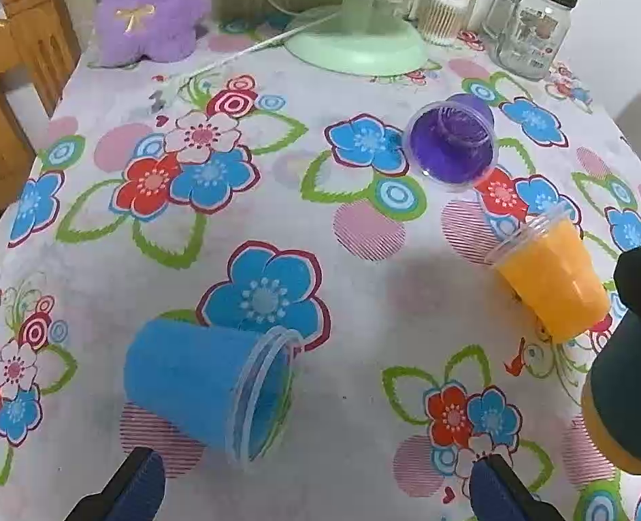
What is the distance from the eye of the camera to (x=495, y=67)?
49.2cm

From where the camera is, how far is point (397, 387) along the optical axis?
0.248m

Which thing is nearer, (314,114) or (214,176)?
(214,176)

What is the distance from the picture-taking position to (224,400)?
171 mm

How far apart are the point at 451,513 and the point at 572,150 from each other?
15.99 inches

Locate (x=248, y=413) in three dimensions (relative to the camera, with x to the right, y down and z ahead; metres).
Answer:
(-0.031, 0.065, 0.169)

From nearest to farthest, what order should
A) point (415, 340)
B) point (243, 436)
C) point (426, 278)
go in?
point (243, 436) < point (415, 340) < point (426, 278)

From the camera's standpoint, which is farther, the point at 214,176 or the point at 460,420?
the point at 214,176

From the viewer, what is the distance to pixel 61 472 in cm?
19.8

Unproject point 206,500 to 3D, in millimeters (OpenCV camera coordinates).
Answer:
(-65, 134, 202)

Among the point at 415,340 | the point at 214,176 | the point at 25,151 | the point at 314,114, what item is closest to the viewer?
the point at 415,340

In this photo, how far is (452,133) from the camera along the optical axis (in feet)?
1.142

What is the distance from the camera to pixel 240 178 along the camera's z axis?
333 millimetres

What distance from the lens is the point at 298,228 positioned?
308 millimetres

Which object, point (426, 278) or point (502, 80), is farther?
point (502, 80)

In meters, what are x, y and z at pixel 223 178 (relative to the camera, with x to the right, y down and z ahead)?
(-0.078, -0.068, 0.332)

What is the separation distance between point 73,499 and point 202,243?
197 millimetres

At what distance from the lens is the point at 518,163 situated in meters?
0.378

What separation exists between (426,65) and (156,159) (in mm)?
329

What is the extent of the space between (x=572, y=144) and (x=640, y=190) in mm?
105

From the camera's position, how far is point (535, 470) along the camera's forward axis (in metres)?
0.222

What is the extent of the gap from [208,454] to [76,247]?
19.2 cm

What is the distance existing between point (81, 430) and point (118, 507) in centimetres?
18.3
